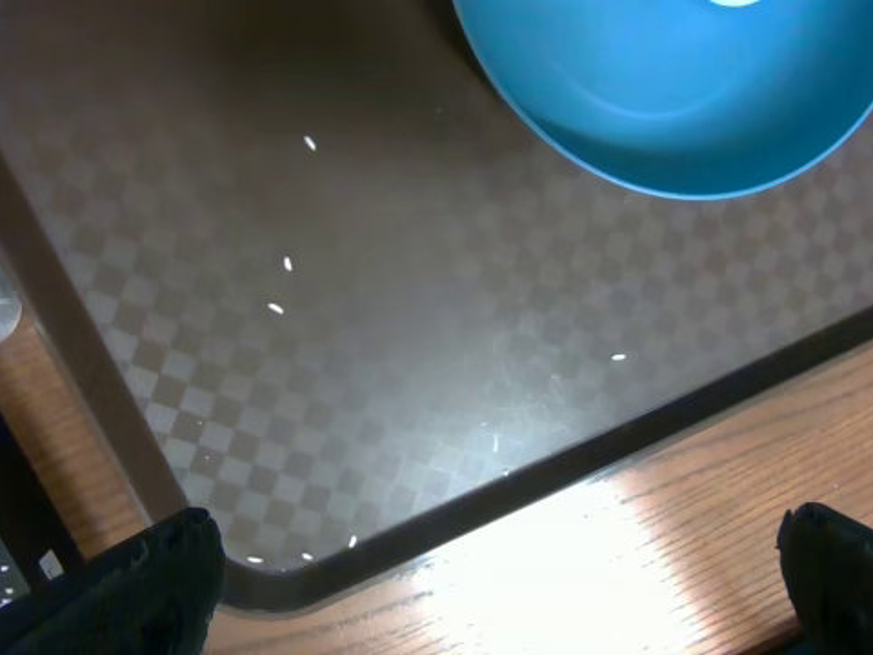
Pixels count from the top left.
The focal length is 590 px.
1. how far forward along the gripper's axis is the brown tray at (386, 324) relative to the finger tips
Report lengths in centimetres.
17.1
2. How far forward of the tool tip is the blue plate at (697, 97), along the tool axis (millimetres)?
229
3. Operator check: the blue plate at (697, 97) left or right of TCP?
right
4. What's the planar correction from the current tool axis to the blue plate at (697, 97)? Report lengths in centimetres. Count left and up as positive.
-9.5, +4.8
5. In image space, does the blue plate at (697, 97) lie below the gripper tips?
no
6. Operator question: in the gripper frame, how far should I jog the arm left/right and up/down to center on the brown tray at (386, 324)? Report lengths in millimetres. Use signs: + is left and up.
+50, -45
